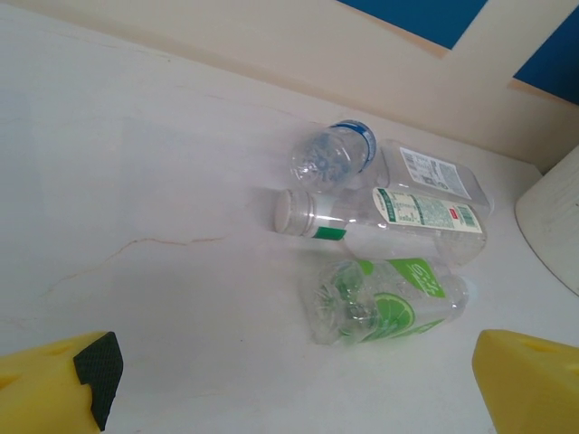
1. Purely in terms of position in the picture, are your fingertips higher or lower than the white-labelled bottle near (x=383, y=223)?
The fingertips are lower in the picture.
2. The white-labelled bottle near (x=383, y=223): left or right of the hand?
Looks like right.
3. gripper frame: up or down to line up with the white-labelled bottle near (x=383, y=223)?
Go down.
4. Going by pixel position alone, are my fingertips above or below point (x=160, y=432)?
The fingertips appear above point (x=160, y=432) in the photo.
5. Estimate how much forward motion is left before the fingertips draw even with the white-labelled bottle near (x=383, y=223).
Looks like 20 centimeters.
